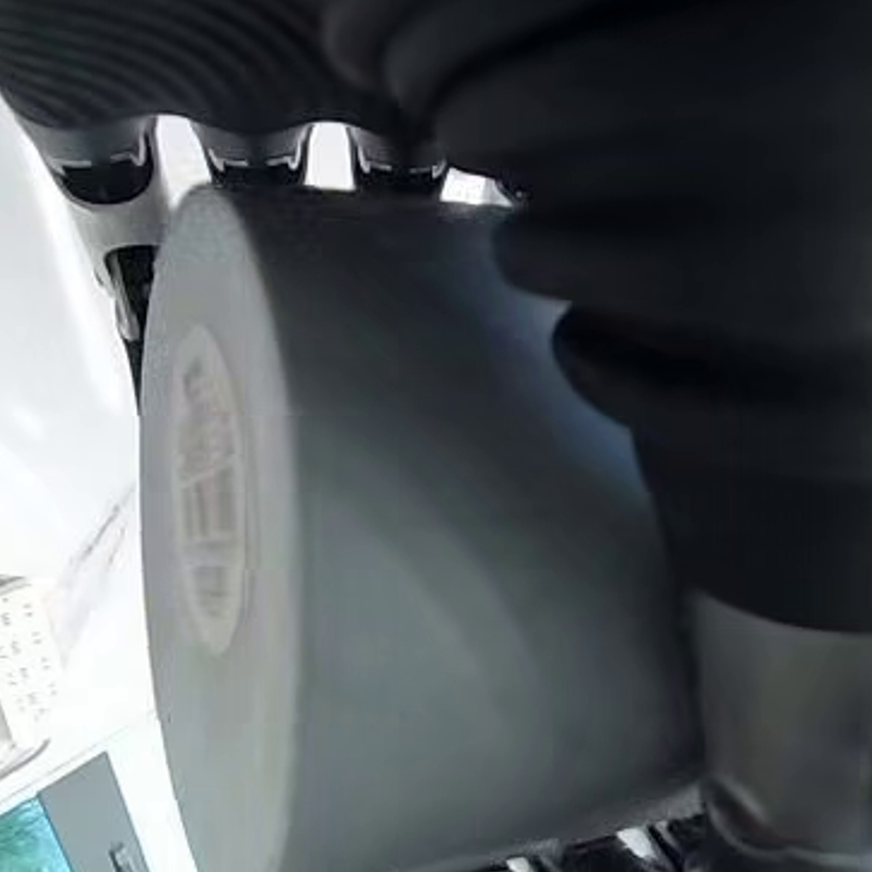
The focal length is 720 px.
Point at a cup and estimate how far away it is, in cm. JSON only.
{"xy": [373, 568], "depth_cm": 7.7}
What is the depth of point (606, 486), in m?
0.086
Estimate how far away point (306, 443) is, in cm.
7.6
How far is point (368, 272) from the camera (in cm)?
8.3
